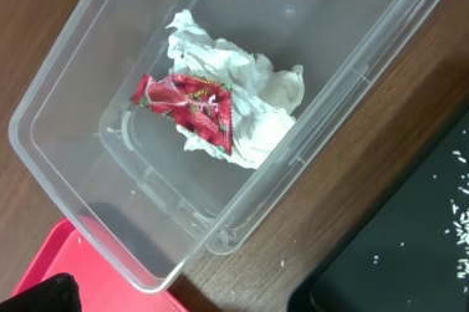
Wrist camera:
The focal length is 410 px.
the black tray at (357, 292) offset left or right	Right by 7 centimeters
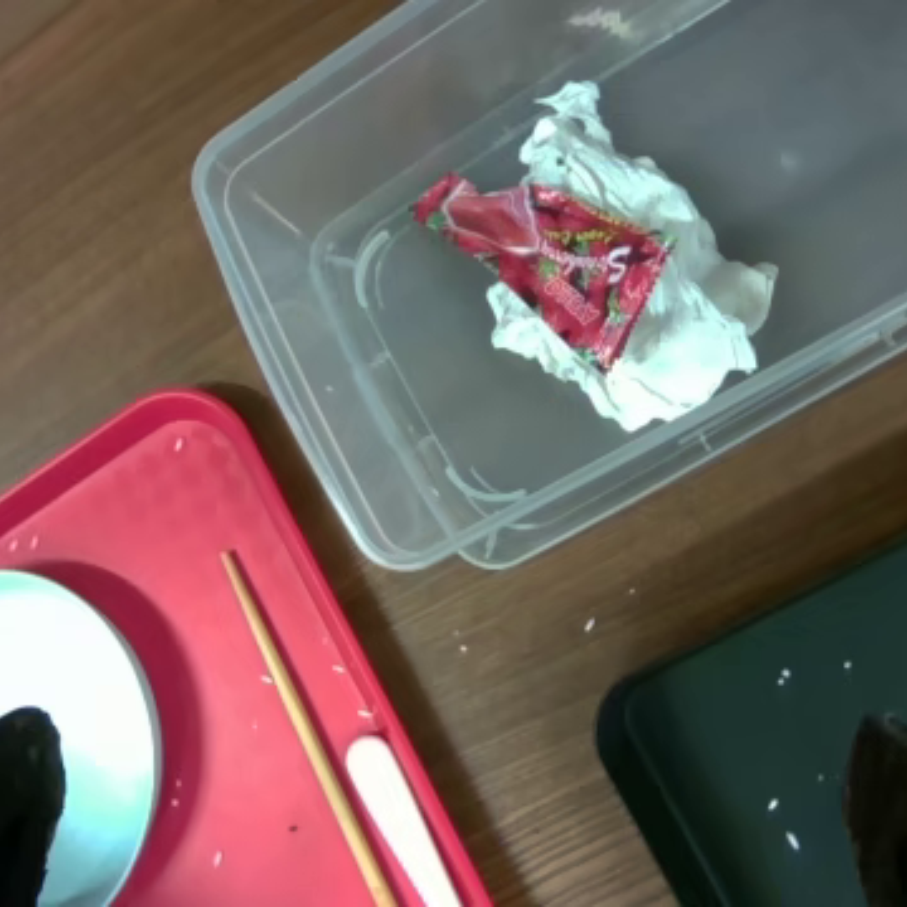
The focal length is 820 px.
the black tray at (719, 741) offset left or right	Right by 11 centimeters
